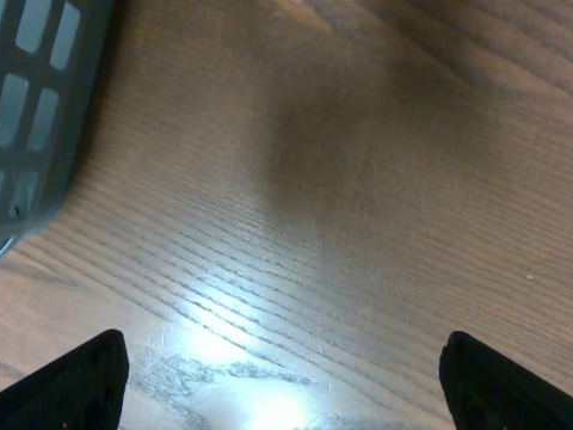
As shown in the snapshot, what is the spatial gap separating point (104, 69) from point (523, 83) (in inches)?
8.88

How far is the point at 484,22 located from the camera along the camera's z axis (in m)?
0.20

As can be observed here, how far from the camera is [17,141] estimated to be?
149 millimetres

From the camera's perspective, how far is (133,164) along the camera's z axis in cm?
21.4

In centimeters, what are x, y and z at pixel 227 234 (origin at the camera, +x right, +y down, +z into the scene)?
(-3.3, 1.1, 21.4)

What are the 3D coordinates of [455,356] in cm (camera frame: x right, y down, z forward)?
(3.8, 3.2, 8.8)

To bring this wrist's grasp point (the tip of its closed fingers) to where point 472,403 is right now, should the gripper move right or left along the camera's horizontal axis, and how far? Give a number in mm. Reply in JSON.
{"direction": "right", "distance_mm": 41}

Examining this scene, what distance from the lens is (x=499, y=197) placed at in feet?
0.68

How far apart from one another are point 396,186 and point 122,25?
174mm

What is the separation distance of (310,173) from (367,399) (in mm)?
130

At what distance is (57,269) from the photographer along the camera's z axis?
21.9 centimetres

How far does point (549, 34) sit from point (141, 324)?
27.1 centimetres

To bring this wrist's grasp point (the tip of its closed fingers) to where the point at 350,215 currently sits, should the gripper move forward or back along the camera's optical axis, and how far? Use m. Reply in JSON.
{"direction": "forward", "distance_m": 0.116}

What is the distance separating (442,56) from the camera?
20.5 cm

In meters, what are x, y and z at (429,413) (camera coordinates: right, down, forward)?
(0.080, 0.111, 0.216)

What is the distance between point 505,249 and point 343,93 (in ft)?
0.40

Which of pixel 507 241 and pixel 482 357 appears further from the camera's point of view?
pixel 507 241

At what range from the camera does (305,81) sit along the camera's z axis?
0.682 feet

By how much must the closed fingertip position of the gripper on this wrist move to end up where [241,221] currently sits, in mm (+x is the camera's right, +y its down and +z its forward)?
(-22, -30, 119)

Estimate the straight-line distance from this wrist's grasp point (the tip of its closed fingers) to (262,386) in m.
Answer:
0.14

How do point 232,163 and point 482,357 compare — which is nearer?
point 482,357

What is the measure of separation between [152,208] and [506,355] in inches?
8.34

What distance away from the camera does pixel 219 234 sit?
0.704 ft

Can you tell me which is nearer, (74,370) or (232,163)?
(74,370)

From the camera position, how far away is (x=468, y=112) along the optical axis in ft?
0.68
